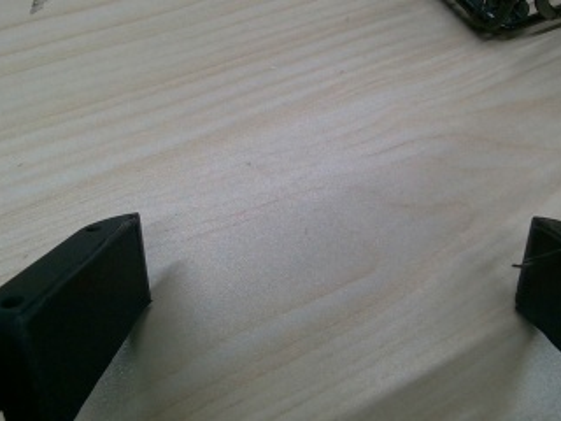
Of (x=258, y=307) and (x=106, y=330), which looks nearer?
(x=106, y=330)

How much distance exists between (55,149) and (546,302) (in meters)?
0.140

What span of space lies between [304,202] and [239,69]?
0.058 metres

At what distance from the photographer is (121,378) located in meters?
0.093

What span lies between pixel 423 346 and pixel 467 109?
0.258 ft

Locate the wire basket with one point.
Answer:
(532, 9)

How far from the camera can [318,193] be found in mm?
112

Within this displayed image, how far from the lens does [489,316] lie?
95 millimetres

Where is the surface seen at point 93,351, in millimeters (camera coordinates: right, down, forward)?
(-33, 25, 68)

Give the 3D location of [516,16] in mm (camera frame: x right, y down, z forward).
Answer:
(84, -69, 131)

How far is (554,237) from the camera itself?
72mm

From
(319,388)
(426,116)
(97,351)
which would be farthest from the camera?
(426,116)

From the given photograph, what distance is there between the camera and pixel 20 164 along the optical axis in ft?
0.399

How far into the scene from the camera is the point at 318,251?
0.105 metres

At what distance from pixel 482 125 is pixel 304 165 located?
0.060 meters

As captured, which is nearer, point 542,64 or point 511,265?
point 511,265

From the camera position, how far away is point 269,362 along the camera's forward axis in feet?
0.304

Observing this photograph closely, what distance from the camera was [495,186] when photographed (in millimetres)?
111
